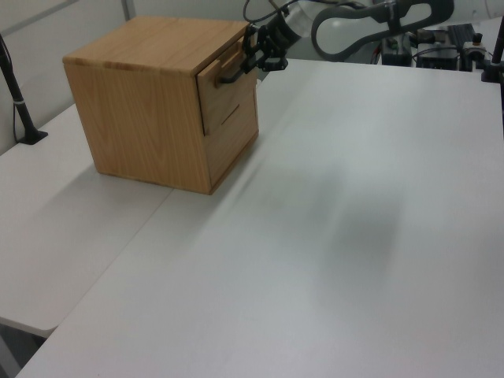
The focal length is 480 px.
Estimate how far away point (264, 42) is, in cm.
110.3
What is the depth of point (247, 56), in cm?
115.0
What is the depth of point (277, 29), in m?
1.058
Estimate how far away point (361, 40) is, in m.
0.901
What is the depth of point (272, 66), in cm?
114.4
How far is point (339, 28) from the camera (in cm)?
89.9
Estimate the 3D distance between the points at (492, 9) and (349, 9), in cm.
25.1
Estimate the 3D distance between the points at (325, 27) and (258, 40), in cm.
24.3
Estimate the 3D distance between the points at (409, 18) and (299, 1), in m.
0.247
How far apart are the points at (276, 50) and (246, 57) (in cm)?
8.4
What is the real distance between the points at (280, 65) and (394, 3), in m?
0.337
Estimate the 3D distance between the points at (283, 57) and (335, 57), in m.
0.216
